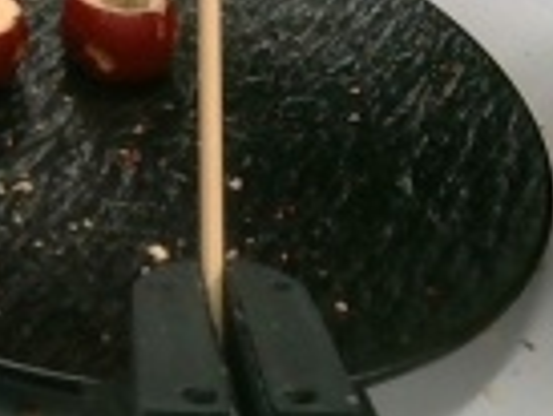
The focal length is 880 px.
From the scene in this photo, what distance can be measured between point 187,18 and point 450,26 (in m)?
0.077

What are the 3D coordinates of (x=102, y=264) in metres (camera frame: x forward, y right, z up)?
(0.180, -0.037, -0.012)

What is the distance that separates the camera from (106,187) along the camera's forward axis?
20.2cm

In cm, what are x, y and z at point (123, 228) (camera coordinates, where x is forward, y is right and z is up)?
(19.2, -3.4, -0.4)

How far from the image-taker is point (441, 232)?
0.210 metres

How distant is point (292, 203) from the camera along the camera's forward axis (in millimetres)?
215

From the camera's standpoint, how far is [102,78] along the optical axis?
233mm

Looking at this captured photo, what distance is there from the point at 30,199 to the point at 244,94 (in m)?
0.078

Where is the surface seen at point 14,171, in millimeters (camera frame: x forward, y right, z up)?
(196, -60, 9)

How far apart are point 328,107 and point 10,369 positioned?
136mm

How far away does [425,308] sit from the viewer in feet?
0.604

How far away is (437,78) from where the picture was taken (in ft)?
0.855

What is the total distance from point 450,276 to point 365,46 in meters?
0.099

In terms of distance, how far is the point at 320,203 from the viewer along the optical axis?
217 mm

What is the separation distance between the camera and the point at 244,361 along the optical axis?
8.8cm

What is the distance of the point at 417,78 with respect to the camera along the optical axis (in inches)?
10.29
